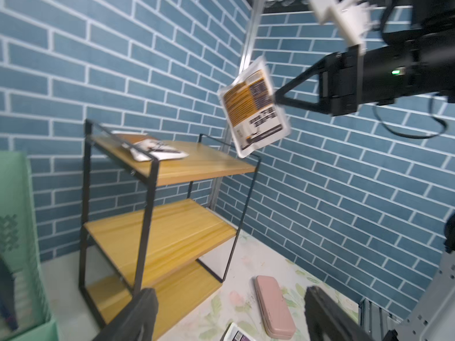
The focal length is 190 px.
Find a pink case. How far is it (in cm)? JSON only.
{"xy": [277, 319], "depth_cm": 48.0}
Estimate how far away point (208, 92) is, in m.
0.77
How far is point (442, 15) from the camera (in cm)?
19.6
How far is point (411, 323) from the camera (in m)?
0.37
